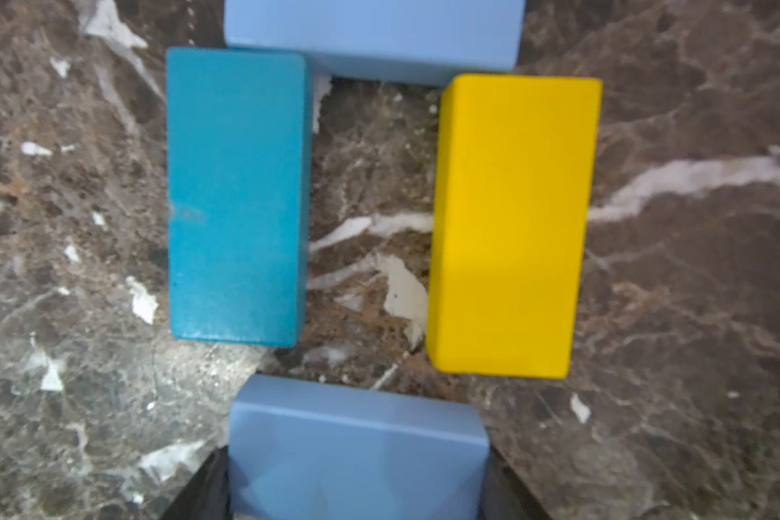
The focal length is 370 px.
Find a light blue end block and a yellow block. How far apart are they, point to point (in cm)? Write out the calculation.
Light blue end block: at (351, 461), depth ~ 8.5 cm
Yellow block: at (519, 124), depth ~ 7.7 cm
Gap across the image ~ 7.8 cm
Depth gap = 8.5 - 7.7 = 0.8 cm
Straight-line distance = sqrt(gap across the image**2 + depth gap**2) = sqrt(7.8**2 + 0.8**2) = 7.8 cm
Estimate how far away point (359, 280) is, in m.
0.098
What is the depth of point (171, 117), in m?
0.079
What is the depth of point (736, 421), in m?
0.099
